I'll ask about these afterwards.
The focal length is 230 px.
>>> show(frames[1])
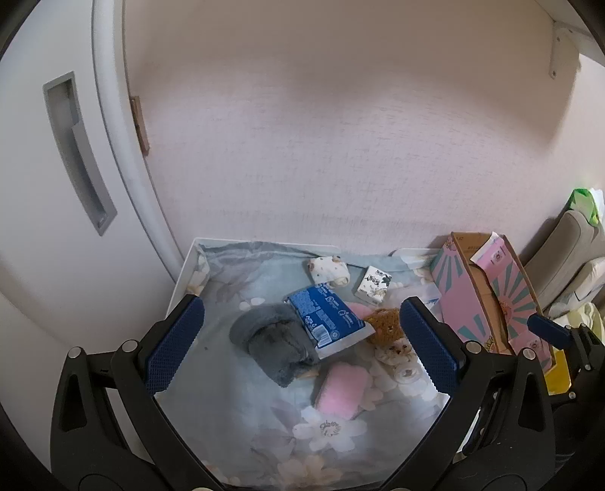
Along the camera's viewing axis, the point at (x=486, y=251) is 36.9 cm out.
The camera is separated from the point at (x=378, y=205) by 31.6 cm.
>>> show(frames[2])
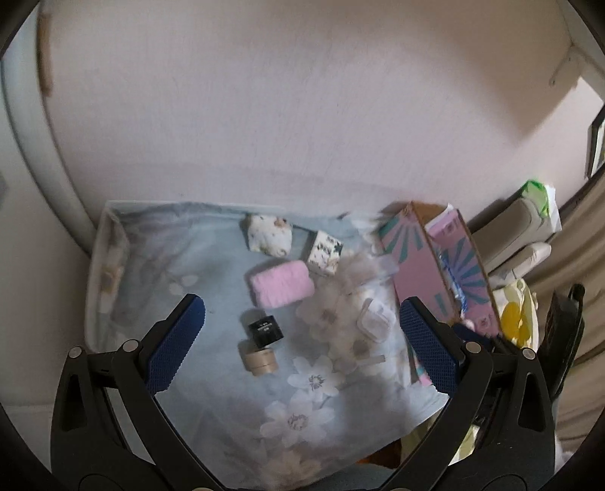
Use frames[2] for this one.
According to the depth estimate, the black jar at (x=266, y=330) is 28.1 cm from the camera.
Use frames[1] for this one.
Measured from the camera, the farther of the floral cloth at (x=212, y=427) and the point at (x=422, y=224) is the point at (x=422, y=224).
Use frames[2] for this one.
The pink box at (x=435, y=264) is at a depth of 31.8 cm.
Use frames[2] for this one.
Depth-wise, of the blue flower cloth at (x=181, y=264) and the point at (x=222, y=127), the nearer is the point at (x=222, y=127).
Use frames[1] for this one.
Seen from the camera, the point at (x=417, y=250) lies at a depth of 37.6 cm.
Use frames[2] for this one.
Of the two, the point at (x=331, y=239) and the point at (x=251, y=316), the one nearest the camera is the point at (x=251, y=316).
